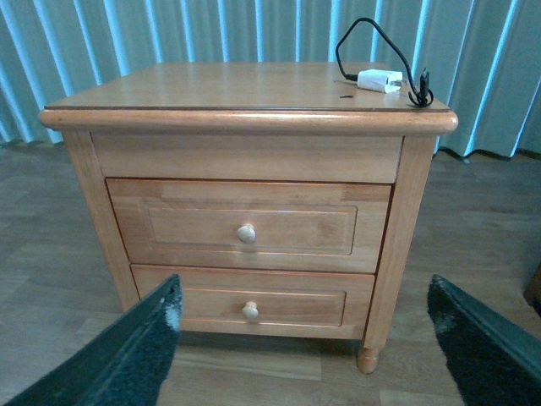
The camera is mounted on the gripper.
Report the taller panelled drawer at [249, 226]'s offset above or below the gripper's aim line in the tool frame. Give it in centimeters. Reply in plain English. The gripper's vertical error to the taller panelled drawer at [249, 226], expressed in its own frame, is 18.2 centimeters down.
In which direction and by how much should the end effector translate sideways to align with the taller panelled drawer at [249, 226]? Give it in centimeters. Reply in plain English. I need to move sideways to line up with the taller panelled drawer at [249, 226], and the move is 3.8 centimeters left.
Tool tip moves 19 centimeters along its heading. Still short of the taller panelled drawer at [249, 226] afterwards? Yes.
